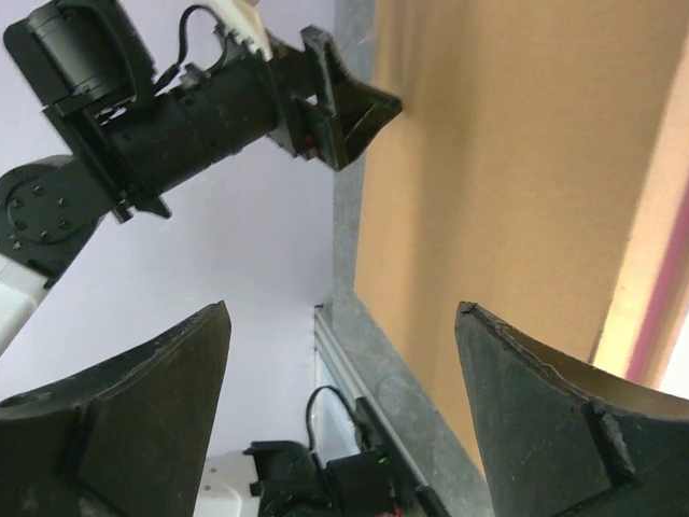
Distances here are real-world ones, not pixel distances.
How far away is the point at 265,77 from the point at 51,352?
54.3 centimetres

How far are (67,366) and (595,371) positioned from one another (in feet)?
2.374

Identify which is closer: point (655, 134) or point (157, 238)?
point (655, 134)

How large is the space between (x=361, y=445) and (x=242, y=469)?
6.10 inches

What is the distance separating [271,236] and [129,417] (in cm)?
60.7

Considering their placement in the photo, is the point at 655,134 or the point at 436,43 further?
the point at 436,43

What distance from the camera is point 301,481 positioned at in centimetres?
41.4

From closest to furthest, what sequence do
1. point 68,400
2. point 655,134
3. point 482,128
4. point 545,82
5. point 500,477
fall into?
point 68,400 < point 500,477 < point 655,134 < point 545,82 < point 482,128

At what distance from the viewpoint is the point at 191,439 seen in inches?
4.40

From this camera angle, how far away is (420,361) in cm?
39.6

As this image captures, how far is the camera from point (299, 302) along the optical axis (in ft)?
2.414

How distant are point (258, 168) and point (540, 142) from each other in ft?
1.501

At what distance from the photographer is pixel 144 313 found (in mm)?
663

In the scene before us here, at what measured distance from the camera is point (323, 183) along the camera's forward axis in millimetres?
674

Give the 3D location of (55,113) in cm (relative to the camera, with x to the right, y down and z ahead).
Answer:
(-16.8, -8.4, 26.9)

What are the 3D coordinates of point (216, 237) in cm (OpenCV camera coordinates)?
(-17.9, -3.0, 65.7)

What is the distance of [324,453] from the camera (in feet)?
2.477

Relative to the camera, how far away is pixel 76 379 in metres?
0.087

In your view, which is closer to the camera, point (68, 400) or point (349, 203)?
point (68, 400)

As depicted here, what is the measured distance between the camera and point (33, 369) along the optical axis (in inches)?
25.03

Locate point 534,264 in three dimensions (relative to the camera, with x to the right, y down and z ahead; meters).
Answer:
(0.104, 0.003, 0.253)

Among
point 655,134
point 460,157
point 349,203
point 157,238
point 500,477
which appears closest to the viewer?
point 500,477

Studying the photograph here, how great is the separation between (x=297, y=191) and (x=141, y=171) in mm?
377
